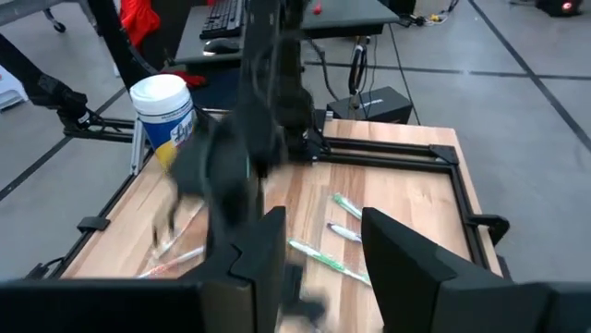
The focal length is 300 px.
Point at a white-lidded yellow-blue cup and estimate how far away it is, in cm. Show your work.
Pixel: (161, 95)
Edge pixels: (145, 129), (193, 107)
Apparent span = √((193 − 145)² + (129 − 107)²) = 53 px
Physical span ≈ 10.6 cm
Distance from the camera = focal length × physical span / apparent span = 300 × 10.6 / 53 = 60.0 cm
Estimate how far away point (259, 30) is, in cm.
33.5
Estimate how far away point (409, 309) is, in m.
0.07
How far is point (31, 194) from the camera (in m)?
1.76
